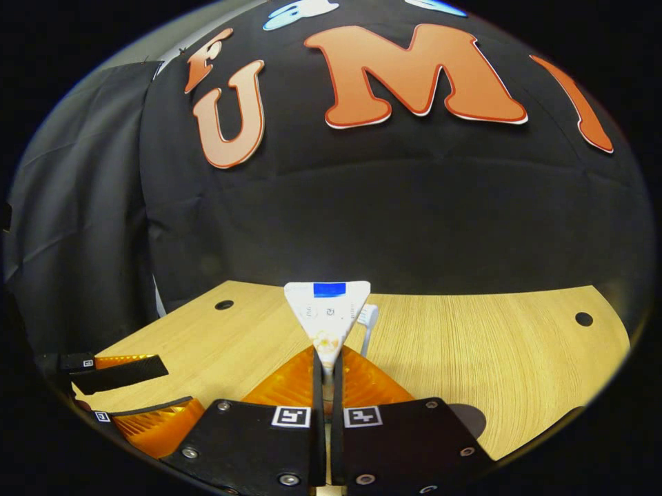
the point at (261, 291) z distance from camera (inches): 21.2
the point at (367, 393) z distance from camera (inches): 3.2
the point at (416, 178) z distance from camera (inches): 12.6
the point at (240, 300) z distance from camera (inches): 19.7
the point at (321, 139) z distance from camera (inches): 13.8
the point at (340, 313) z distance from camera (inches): 5.0
